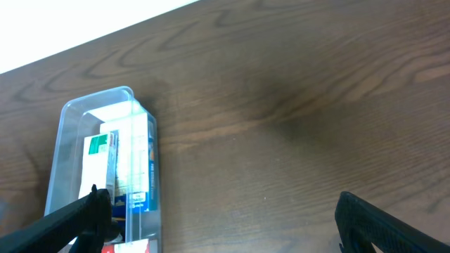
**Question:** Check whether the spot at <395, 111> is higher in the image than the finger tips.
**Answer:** Yes.

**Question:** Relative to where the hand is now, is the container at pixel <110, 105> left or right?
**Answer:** Left.

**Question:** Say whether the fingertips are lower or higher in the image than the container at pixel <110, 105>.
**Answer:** Lower.

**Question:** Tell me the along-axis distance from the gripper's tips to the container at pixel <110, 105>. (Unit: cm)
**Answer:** 29.8 cm.

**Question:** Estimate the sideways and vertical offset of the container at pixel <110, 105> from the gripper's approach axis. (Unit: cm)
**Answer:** Left 19.7 cm, then down 6.1 cm.

